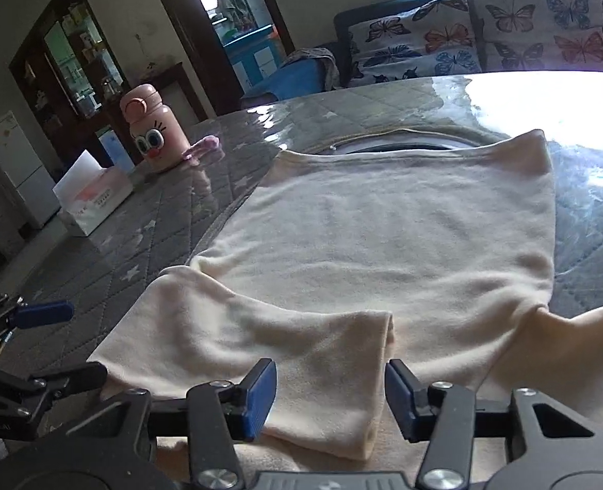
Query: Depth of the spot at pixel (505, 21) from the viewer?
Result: 1279 mm
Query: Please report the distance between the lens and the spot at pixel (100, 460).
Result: 54 mm
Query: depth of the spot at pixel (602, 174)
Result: 234 mm
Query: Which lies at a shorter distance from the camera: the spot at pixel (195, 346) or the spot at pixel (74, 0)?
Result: the spot at pixel (195, 346)
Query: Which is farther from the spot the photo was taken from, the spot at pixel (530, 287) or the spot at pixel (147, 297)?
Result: the spot at pixel (147, 297)
